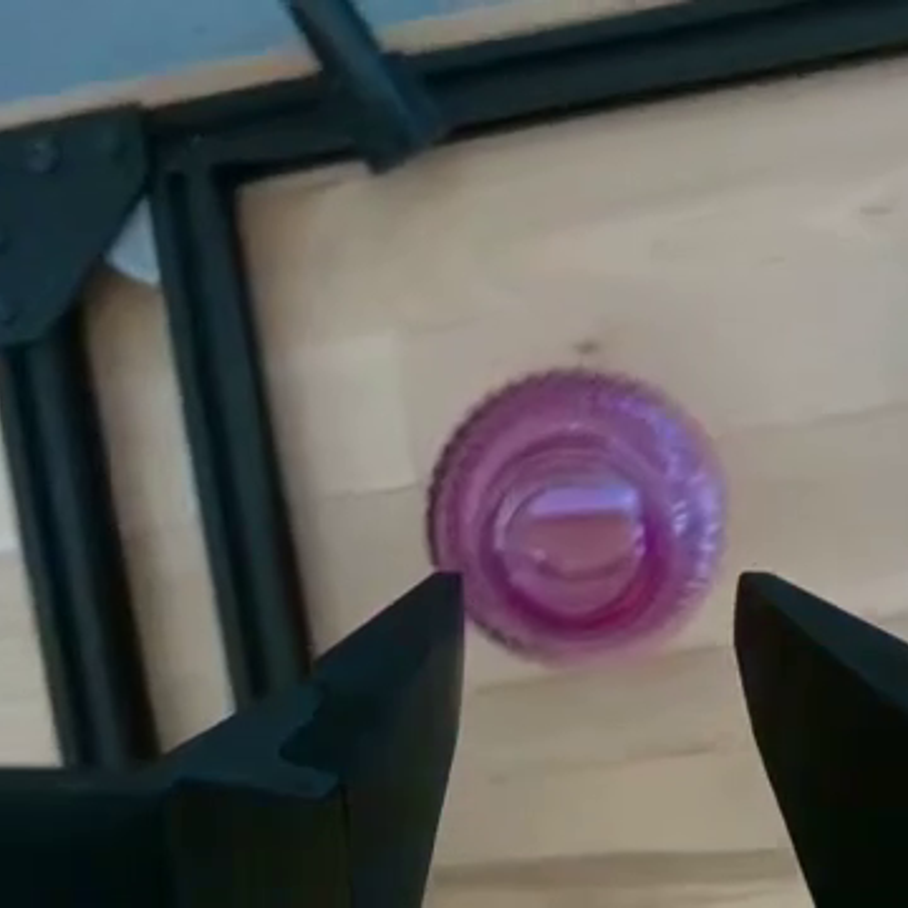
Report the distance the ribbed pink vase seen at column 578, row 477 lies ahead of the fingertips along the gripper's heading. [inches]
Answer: 1.1
